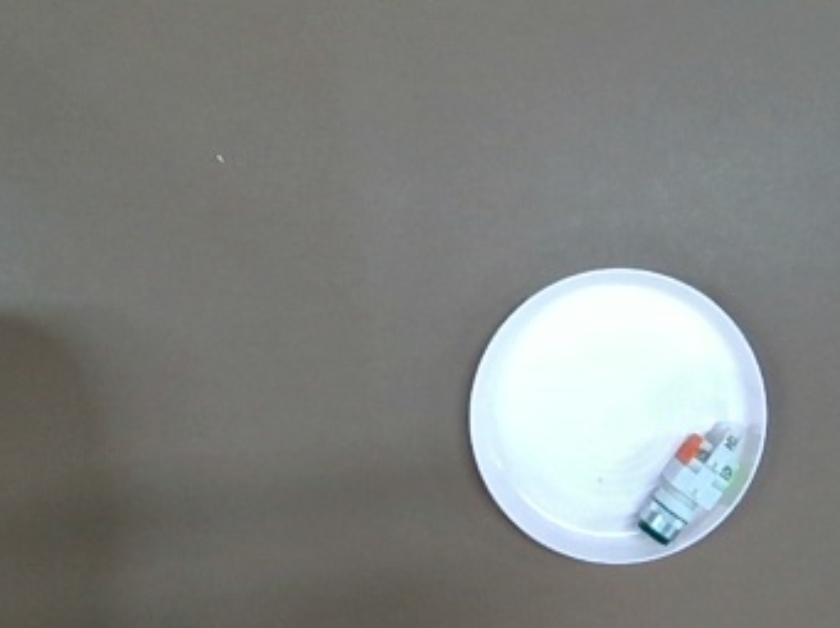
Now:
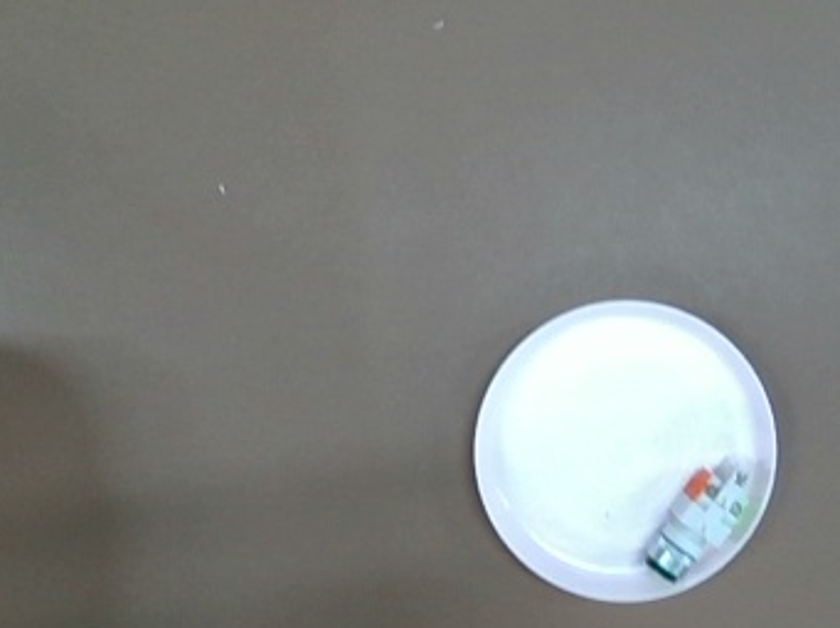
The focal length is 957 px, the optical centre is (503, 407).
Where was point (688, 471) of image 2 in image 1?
[680, 436]
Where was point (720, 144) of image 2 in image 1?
[712, 114]
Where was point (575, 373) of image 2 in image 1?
[568, 340]
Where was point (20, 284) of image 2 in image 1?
[21, 253]
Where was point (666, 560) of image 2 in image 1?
[658, 523]
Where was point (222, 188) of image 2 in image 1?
[221, 157]
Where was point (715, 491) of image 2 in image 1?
[706, 455]
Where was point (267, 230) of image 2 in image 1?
[265, 199]
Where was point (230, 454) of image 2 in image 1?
[229, 420]
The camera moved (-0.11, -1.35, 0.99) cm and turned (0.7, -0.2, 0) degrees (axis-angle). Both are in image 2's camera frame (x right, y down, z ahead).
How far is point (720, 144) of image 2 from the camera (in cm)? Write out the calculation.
Match in image 1: (712, 114)
Lens distortion: small
Corrected for the turn = (712, 114) rotated by (-0.7, 0.2, 0) degrees = (715, 127)
Parallax in y = 127 − 144 = -17 px
Pixels from centre = 127 − 407 = -280 px
Depth = (focal length × move down − pixels from centre × move ahead) ÷ parallax = (957 × (-1.35) − (-280) × 0.99) ÷ (-17) = (-1291.95 − (-277.2)) ÷ (-17) = -1014.75 ÷ (-17) = 59.7 cm
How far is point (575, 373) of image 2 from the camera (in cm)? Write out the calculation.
Match in image 1: (568, 340)
Lens distortion: small
Corrected for the turn = (568, 340) rotated by (-0.7, 0.2, 0) degrees = (571, 352)
Parallax in y = 352 − 373 = -21 px
Pixels from centre = 352 − 407 = -55 px
Depth = (focal length × move down − pixels from centre × move ahead) ÷ parallax = (957 × (-1.35) − (-55) × 0.99) ÷ (-21) = (-1291.95 − (-54.45)) ÷ (-21) = -1237.5 ÷ (-21) = 58.9 cm
